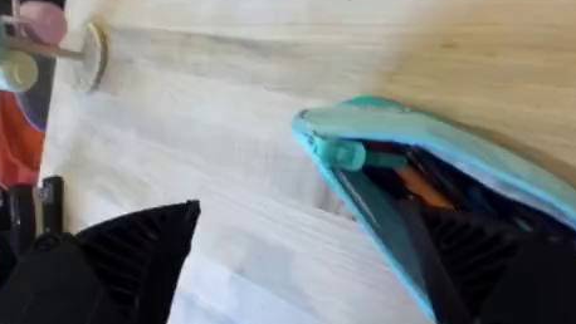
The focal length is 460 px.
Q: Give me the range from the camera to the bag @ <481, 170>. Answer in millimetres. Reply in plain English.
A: The bag @ <481, 170> appears at a camera distance of 217 mm.
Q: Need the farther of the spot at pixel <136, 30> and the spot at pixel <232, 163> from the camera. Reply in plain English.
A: Looking at the spot at pixel <136, 30> and the spot at pixel <232, 163>, the one further back is the spot at pixel <136, 30>.
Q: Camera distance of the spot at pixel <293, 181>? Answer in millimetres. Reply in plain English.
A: From the viewpoint of this photo, the spot at pixel <293, 181> is 416 mm away.
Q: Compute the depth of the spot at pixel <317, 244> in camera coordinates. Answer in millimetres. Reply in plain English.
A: By my estimate, the spot at pixel <317, 244> is 396 mm from the camera.
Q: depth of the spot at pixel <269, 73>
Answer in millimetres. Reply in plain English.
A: The spot at pixel <269, 73> appears at a camera distance of 442 mm.
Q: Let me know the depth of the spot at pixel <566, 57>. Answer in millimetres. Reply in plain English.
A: The z-distance from the camera to the spot at pixel <566, 57> is 284 mm.
